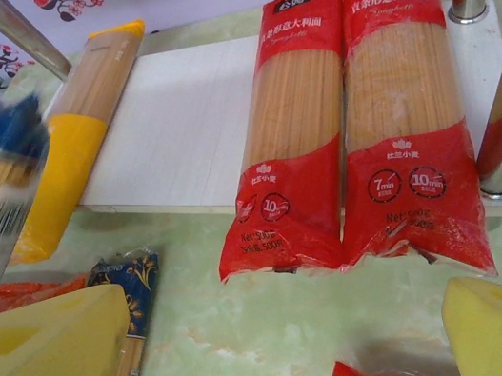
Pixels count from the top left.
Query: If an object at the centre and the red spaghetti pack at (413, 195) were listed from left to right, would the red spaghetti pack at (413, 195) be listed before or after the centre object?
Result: after
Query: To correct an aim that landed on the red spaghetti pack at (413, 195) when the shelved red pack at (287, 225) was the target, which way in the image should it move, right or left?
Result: left
